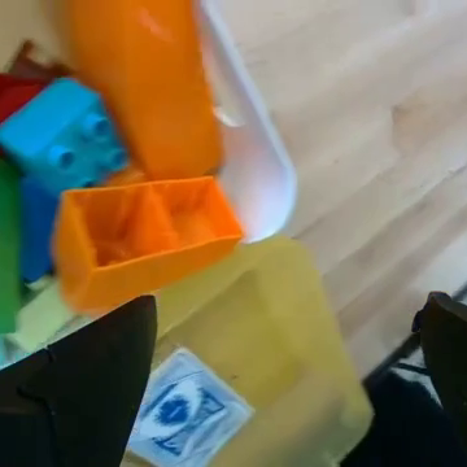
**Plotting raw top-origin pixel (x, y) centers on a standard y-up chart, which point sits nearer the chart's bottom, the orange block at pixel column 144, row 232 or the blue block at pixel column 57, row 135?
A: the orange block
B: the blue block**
B

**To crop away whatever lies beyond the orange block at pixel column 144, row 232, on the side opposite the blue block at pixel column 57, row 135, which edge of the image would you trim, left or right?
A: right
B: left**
A

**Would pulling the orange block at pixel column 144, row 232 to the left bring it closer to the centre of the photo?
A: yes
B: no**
B

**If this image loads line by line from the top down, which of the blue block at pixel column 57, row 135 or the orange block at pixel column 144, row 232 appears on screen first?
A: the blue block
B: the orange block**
A

